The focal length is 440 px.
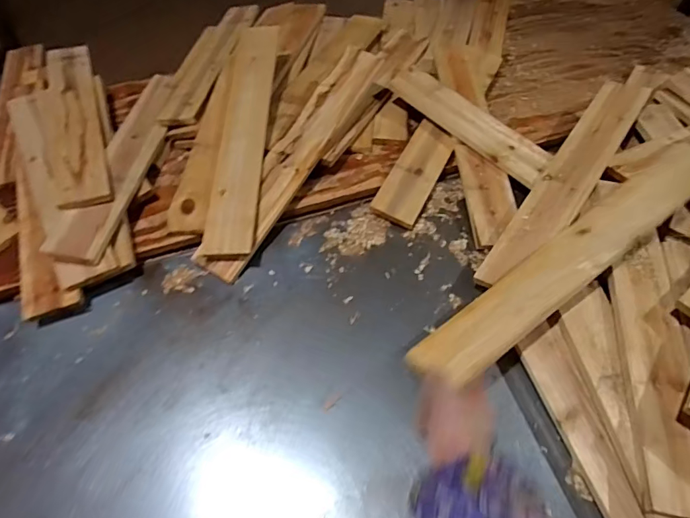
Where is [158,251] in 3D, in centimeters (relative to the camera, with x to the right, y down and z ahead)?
(-30.2, -1.2, 71.9)

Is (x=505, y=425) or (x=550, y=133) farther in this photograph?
(x=550, y=133)

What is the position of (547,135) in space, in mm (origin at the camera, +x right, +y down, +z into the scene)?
(379, -232, 831)

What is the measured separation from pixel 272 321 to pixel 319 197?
0.236m

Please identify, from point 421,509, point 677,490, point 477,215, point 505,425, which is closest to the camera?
point 421,509

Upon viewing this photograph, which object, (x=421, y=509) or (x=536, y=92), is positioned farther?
(x=536, y=92)

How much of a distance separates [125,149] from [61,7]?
1.857 feet

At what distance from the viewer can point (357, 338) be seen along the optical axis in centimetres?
65.4

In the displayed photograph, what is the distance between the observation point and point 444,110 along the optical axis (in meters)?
0.818

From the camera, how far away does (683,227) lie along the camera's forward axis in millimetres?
707

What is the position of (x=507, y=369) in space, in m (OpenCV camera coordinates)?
(0.225, 0.154, 0.617)

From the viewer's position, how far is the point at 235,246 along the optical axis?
0.684 m

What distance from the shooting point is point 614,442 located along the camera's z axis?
1.712 ft

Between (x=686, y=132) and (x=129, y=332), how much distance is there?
0.960m

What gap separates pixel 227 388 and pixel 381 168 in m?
0.455

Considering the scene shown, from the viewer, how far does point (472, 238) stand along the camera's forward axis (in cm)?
73.1

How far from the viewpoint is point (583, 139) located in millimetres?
754

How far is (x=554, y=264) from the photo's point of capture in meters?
0.614

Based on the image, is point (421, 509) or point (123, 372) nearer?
point (421, 509)

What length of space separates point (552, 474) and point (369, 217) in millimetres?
454

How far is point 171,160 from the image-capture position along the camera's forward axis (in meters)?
0.816

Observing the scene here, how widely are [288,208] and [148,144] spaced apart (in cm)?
28.2

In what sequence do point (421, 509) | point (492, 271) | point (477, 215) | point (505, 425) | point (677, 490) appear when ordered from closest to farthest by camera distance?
point (421, 509)
point (677, 490)
point (505, 425)
point (492, 271)
point (477, 215)
